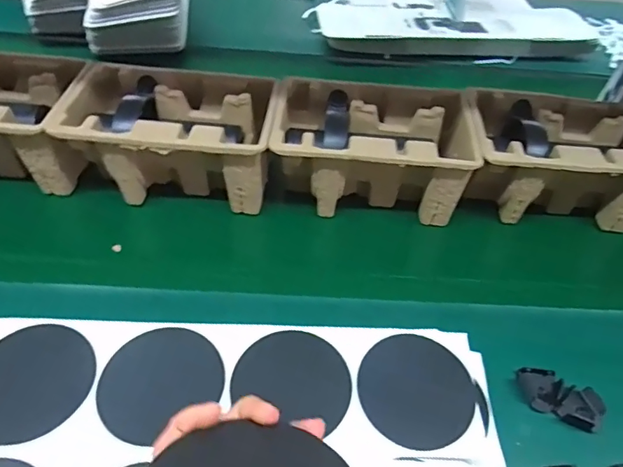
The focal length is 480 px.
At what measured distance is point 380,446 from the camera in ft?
1.181

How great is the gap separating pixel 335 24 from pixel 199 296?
1.923ft

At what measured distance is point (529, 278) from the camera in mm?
597

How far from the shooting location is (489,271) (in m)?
0.609

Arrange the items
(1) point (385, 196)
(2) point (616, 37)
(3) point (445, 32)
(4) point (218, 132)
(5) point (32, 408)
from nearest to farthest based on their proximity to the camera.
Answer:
(5) point (32, 408) → (4) point (218, 132) → (1) point (385, 196) → (3) point (445, 32) → (2) point (616, 37)

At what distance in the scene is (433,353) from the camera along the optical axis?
0.414 m

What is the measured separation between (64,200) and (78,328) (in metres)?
0.249

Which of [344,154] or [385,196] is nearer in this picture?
[344,154]

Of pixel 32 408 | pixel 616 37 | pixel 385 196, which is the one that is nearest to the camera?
pixel 32 408

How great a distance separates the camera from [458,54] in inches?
34.03

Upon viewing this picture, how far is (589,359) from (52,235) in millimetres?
631

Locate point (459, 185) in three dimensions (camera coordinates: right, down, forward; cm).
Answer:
(16.4, -5.3, 53.0)

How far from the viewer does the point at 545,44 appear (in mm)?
879

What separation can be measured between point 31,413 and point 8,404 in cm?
1.8

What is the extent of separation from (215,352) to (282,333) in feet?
0.189

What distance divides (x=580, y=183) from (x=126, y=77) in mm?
563

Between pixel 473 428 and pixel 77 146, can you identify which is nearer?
pixel 473 428

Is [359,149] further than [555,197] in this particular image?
No

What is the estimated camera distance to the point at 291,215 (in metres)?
0.623

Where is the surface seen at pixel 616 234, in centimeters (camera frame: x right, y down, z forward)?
(38.8, 0.1, 60.1)

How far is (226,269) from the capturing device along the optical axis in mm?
650

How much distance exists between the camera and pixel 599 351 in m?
0.478

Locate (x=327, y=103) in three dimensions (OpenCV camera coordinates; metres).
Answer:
(0.020, -0.158, 0.587)
